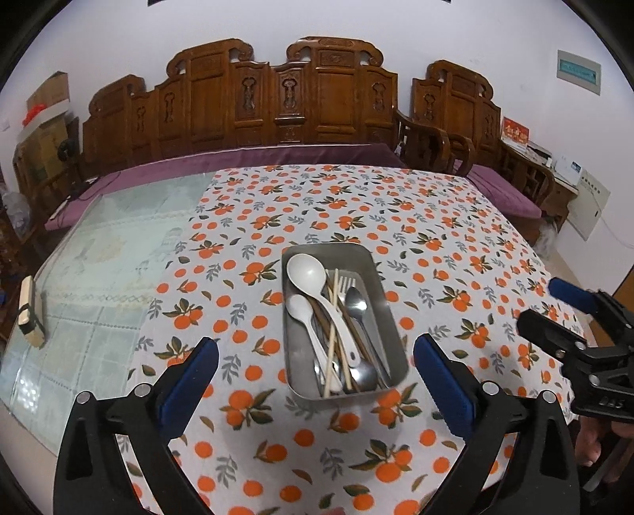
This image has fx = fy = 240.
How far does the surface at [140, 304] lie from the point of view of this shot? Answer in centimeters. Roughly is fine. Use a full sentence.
In camera coordinates, the surface at [140, 304] has a depth of 32 cm.
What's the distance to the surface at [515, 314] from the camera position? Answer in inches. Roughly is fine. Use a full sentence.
Looking through the camera, the surface at [515, 314] is about 13 in away.
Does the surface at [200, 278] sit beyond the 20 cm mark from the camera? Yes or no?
Yes
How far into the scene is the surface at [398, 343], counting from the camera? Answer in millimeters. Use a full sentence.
Looking through the camera, the surface at [398, 343] is about 247 mm away.
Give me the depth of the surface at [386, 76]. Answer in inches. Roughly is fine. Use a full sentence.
Relative to the camera, the surface at [386, 76] sits at a depth of 39 in.
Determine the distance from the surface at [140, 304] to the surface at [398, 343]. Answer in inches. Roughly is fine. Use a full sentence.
In the real scene, the surface at [140, 304] and the surface at [398, 343] are separated by 15 in, point to point.
